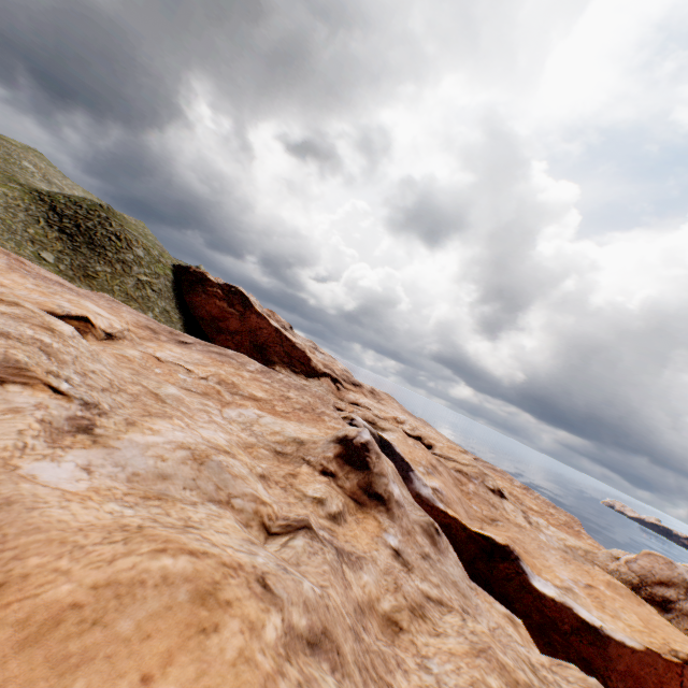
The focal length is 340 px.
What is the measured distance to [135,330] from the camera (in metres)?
27.2

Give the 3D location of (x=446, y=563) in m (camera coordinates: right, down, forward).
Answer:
(5.18, 11.09, 17.36)

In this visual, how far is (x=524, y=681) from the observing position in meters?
10.8

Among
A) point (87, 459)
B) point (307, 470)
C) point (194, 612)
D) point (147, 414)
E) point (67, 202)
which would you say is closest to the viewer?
point (194, 612)

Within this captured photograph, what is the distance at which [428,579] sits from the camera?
48.4ft

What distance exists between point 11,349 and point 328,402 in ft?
70.8

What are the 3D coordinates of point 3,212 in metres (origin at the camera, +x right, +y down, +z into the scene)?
(-32.02, -12.39, 32.38)

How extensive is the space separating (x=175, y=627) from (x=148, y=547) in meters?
1.61

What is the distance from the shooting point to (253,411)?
22562 millimetres

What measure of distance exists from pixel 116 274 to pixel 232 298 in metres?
13.7

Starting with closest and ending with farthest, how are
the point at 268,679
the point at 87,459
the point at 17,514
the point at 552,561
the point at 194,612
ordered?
the point at 268,679
the point at 194,612
the point at 17,514
the point at 87,459
the point at 552,561

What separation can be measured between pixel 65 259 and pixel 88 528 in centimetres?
3624

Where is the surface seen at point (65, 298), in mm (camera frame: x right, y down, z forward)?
(-19006, -3113, 23438)

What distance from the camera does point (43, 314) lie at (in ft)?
48.6

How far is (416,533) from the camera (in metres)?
17.3

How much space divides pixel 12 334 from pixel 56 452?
563 cm

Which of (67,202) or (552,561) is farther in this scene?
(67,202)

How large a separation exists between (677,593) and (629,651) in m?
22.4

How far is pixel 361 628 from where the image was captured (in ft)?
31.2

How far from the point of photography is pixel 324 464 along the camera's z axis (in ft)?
59.0

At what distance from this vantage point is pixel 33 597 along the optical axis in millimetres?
5000

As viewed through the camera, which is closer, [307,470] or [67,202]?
[307,470]
